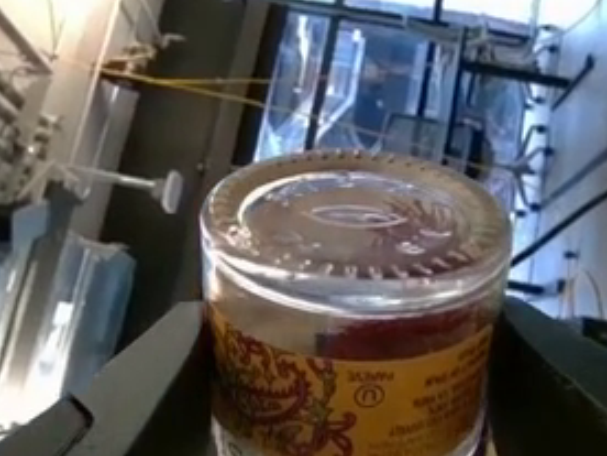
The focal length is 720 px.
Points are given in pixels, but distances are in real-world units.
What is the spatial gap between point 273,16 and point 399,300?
14.223ft

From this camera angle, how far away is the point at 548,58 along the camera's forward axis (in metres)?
4.40

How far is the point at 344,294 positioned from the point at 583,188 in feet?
12.89

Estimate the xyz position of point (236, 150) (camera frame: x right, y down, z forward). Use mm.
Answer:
(-378, -434, 4029)

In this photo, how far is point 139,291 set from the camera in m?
3.80

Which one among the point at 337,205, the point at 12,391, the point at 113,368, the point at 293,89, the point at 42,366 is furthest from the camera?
the point at 293,89

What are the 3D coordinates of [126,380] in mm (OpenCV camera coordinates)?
(-19, 17, 79)

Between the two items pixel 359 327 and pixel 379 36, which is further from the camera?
pixel 379 36

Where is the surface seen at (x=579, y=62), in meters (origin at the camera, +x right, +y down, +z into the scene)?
(1.628, -0.974, 4.222)

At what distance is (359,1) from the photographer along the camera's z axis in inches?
168.45

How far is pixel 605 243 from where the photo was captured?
327.8 centimetres

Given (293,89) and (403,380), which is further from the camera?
(293,89)

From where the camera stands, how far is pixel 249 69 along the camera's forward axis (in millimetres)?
4090

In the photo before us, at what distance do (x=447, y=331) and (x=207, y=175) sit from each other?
3915 millimetres

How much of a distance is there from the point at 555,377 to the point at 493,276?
1.5 centimetres

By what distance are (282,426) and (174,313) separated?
0.02m

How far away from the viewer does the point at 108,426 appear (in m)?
0.07

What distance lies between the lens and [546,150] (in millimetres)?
4425

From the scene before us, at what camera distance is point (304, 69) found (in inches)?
164.85

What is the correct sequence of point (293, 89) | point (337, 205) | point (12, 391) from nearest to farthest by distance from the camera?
1. point (337, 205)
2. point (12, 391)
3. point (293, 89)

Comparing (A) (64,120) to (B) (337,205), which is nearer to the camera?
(B) (337,205)

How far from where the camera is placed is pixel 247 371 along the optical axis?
0.09 metres

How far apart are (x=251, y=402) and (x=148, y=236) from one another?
12.540 feet
